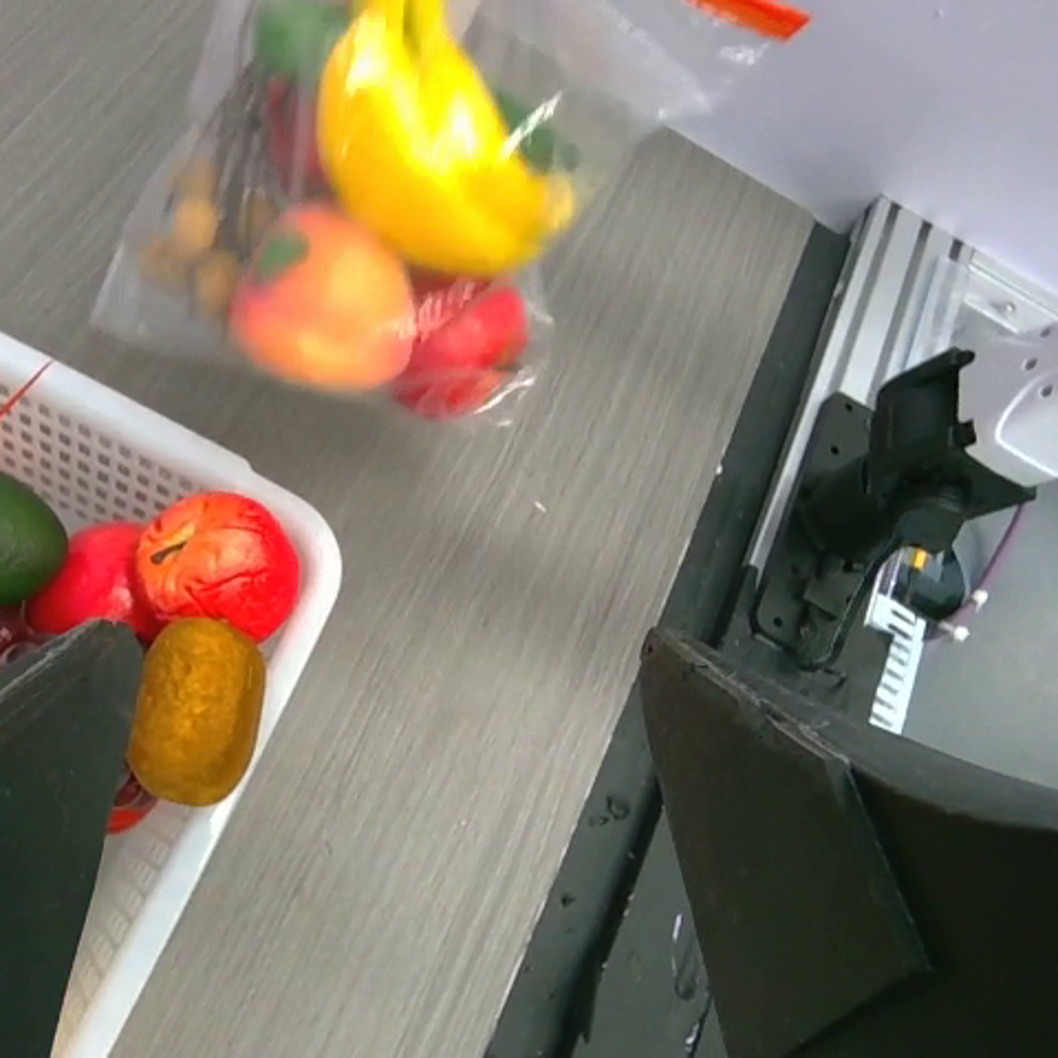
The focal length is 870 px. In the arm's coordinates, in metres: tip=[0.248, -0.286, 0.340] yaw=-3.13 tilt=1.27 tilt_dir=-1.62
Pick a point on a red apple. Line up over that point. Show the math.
Red apple: at (221, 565)
Going straight down, the gripper lands at: (272, 802)
Offset right in the picture ≈ -0.032 m
Offset up in the picture ≈ 0.078 m
Picture right, in the arm's axes = (cos(yaw), sin(yaw)) = (cos(-3.13), sin(-3.13)) = (-1.000, -0.012)
Picture up, in the arm's axes = (-sin(yaw), cos(yaw)) = (0.012, -1.000)
Move = offset right * picture right + offset up * picture up = -0.032 * (-1.000, -0.012) + 0.078 * (0.012, -1.000) = (0.033, -0.078) m
Goal = tip + move = (0.248, -0.286) + (0.033, -0.078) = (0.281, -0.364) m
Distance to move = sqrt(0.033^2 + (-0.078)^2) = 0.085 m
Lined up before the move (within 0.02 m)? 0.085 >= 0.02, so no
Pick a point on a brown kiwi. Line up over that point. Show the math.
Brown kiwi: at (197, 706)
Going straight down, the gripper lands at: (272, 802)
Offset right in the picture ≈ -0.037 m
Offset up in the picture ≈ 0.019 m
Picture right, in the arm's axes = (cos(yaw), sin(yaw)) = (cos(-3.13), sin(-3.13)) = (-1.000, -0.012)
Picture up, in the arm's axes = (-sin(yaw), cos(yaw)) = (0.012, -1.000)
Move = offset right * picture right + offset up * picture up = -0.037 * (-1.000, -0.012) + 0.019 * (0.012, -1.000) = (0.037, -0.019) m
Goal = tip + move = (0.248, -0.286) + (0.037, -0.019) = (0.285, -0.305) m
Distance to move = sqrt(0.037^2 + (-0.019)^2) = 0.042 m
Lined up before the move (within 0.02 m)? 0.042 >= 0.02, so no
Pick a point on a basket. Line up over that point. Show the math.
Basket: at (298, 534)
Going straight down, the gripper lands at: (272, 802)
Offset right in the picture ≈ 0.000 m
Offset up in the picture ≈ 0.105 m
Picture right, in the arm's axes = (cos(yaw), sin(yaw)) = (cos(-3.13), sin(-3.13)) = (-1.000, -0.012)
Picture up, in the arm's axes = (-sin(yaw), cos(yaw)) = (0.012, -1.000)
Move = offset right * picture right + offset up * picture up = 0.000 * (-1.000, -0.012) + 0.105 * (0.012, -1.000) = (0.001, -0.105) m
Goal = tip + move = (0.248, -0.286) + (0.001, -0.105) = (0.249, -0.391) m
Distance to move = sqrt(0.001^2 + (-0.105)^2) = 0.105 m
Lined up before the move (within 0.02 m)? 0.105 >= 0.02, so no
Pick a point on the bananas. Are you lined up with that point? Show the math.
Bananas: at (415, 144)
Going straight down, the gripper lands at: (272, 802)
Offset right in the picture ≈ 0.027 m
Offset up in the picture ≈ 0.212 m
Picture right, in the arm's axes = (cos(yaw), sin(yaw)) = (cos(-3.13), sin(-3.13)) = (-1.000, -0.012)
Picture up, in the arm's axes = (-sin(yaw), cos(yaw)) = (0.012, -1.000)
Move = offset right * picture right + offset up * picture up = 0.027 * (-1.000, -0.012) + 0.212 * (0.012, -1.000) = (-0.024, -0.212) m
Goal = tip + move = (0.248, -0.286) + (-0.024, -0.212) = (0.224, -0.498) m
Distance to move = sqrt((-0.024)^2 + (-0.212)^2) = 0.213 m
Lined up (within 0.02 m)? 0.213 >= 0.02, so no
